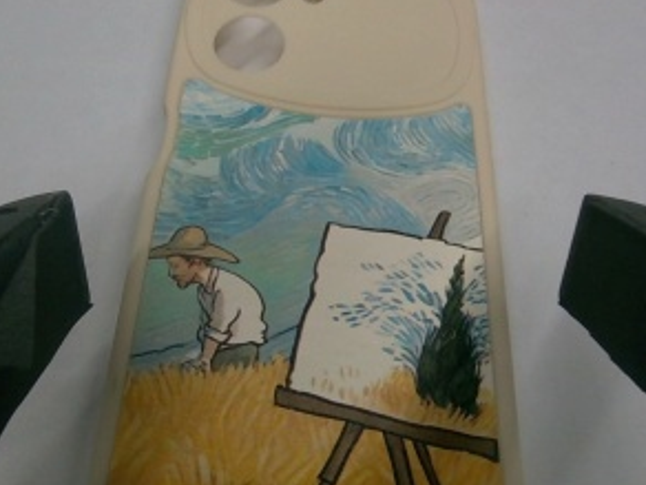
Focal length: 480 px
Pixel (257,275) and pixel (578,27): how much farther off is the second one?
5.4 cm.
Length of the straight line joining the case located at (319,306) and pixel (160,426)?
3.8 cm.
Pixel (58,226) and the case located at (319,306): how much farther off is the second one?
2.5 cm.
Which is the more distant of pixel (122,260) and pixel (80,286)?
Pixel (122,260).
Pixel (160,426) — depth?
8.9 cm.
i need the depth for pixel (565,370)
11.2 cm.
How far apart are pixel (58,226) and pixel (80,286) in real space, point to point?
1.4 cm.
